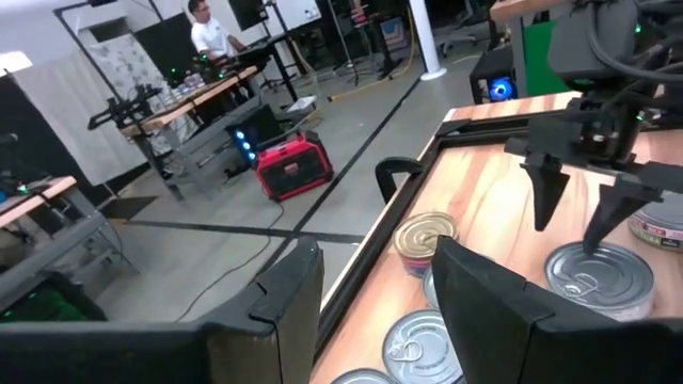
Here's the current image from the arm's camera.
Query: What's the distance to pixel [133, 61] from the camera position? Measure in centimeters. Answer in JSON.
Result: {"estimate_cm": 403.0}
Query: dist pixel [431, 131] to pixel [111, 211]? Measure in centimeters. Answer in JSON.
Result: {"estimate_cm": 386.8}
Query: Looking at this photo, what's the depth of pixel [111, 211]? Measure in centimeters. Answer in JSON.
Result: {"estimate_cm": 416.8}
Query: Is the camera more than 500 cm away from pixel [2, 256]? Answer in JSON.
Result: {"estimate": false}
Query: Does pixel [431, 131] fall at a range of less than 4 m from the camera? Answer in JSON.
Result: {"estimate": true}
